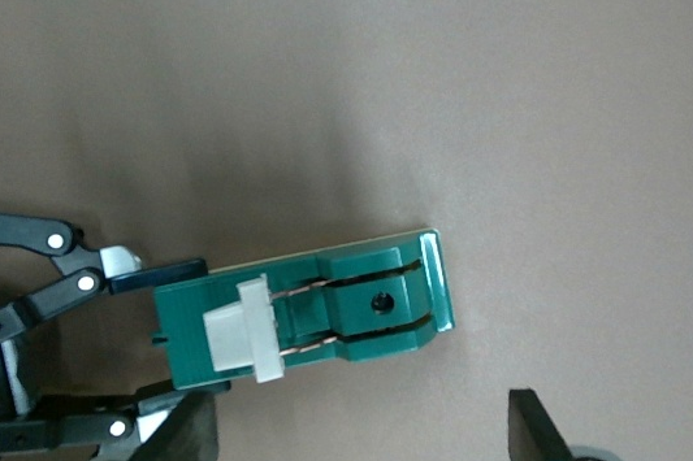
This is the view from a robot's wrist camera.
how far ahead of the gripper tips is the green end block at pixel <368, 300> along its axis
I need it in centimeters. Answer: 3.1
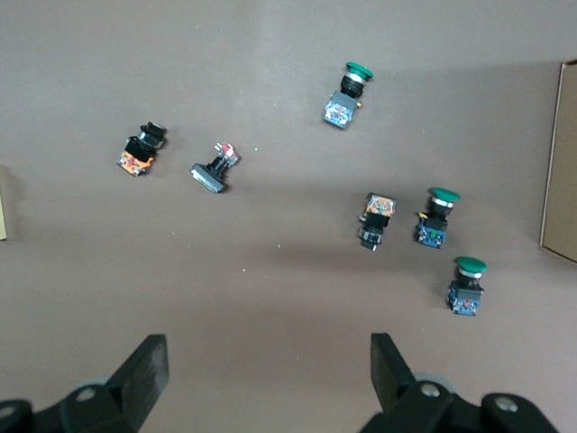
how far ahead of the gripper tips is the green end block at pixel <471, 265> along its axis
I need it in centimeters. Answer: 31.4
